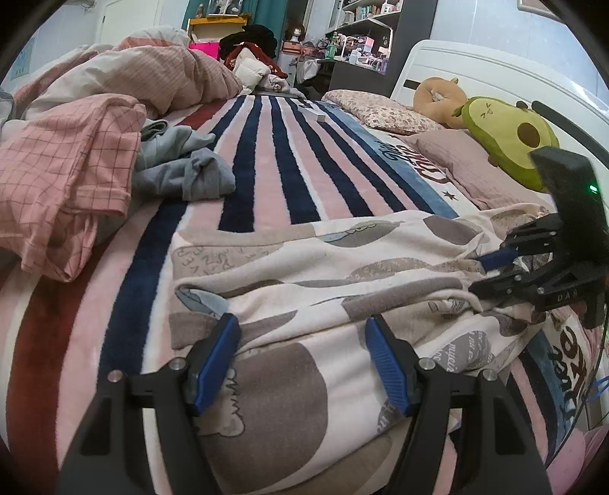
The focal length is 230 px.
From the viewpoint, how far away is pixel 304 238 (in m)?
0.179

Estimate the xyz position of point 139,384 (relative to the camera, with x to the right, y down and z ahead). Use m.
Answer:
(-0.060, 0.047, 0.061)

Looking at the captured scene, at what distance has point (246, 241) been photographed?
15.7 centimetres

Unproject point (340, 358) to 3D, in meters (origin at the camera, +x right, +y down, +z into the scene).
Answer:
(0.019, 0.050, 0.107)

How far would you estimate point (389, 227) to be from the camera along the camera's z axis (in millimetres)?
206

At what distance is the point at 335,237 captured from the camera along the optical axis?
0.620 feet

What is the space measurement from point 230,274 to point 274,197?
0.473ft

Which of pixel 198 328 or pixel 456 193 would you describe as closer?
pixel 198 328

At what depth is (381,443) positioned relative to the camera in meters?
0.083

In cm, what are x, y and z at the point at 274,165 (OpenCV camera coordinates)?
(-4.1, -13.4, 32.7)

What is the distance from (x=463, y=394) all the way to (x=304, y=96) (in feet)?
6.626

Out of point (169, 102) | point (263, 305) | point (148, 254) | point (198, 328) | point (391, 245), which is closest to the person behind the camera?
point (198, 328)

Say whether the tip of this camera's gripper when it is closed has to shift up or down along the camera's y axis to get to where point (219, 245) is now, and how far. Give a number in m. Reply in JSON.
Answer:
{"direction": "up", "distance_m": 0.042}

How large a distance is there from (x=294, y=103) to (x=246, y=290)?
0.965m

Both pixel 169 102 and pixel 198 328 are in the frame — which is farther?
pixel 169 102

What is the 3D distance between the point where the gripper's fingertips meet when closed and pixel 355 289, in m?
0.038

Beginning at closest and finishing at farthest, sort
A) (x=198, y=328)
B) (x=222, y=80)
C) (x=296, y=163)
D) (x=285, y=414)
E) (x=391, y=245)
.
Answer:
1. (x=285, y=414)
2. (x=198, y=328)
3. (x=391, y=245)
4. (x=296, y=163)
5. (x=222, y=80)

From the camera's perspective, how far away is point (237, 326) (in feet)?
0.352

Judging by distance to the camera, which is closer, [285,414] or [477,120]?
[285,414]

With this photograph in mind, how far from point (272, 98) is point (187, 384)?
1.154m

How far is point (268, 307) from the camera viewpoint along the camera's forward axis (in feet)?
0.435

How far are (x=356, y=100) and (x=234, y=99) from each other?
0.525 metres

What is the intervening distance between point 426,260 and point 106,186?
0.912 feet

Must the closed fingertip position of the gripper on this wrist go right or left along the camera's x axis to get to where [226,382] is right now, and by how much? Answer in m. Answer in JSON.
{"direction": "left", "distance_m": 0.033}

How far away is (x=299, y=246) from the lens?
0.167 metres

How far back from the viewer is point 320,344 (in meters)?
0.110

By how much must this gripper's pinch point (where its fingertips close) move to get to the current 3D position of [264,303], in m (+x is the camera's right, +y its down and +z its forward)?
(-0.022, -0.007, 0.004)
